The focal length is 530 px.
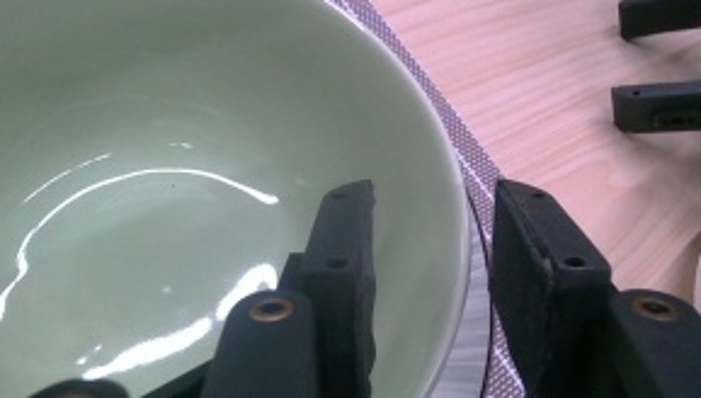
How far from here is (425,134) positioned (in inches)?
4.08

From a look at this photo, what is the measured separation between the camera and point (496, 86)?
0.23 meters

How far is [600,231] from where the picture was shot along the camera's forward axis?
0.691ft

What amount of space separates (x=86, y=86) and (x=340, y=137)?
66 mm

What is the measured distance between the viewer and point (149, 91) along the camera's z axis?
0.15m

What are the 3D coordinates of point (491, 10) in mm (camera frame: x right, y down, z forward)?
(71, -95, 259)

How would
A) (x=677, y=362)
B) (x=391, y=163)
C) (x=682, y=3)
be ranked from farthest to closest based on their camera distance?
(x=682, y=3), (x=391, y=163), (x=677, y=362)

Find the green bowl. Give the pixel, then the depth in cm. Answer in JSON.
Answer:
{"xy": [115, 178], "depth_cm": 15.7}

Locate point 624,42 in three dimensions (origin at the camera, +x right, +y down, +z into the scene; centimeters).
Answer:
(15.1, -8.6, 27.8)

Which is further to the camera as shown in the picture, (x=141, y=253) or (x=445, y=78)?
(x=445, y=78)

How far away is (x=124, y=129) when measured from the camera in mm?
155

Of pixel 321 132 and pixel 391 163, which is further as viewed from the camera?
pixel 321 132

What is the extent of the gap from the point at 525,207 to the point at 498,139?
0.454 ft

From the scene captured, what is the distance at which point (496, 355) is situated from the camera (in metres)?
0.17

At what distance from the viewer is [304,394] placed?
0.06m

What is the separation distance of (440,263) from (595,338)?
0.03m

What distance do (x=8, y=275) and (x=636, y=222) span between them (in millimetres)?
224

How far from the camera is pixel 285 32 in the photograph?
126mm
